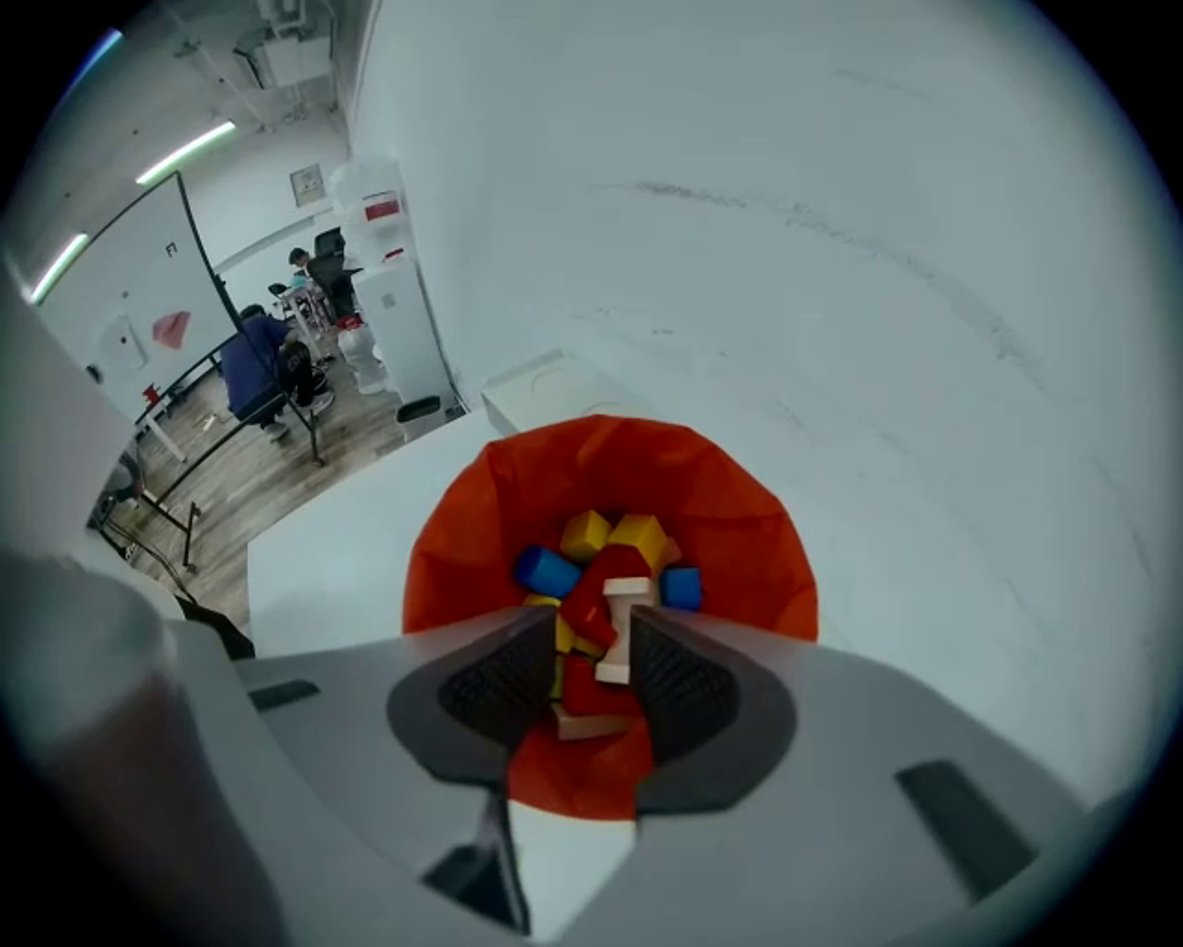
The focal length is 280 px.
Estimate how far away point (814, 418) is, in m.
0.179
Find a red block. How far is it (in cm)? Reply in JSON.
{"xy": [585, 609], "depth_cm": 16.0}
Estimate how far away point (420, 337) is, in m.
1.097
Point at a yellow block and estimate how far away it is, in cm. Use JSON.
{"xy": [638, 531], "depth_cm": 19.5}
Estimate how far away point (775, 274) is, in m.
0.151
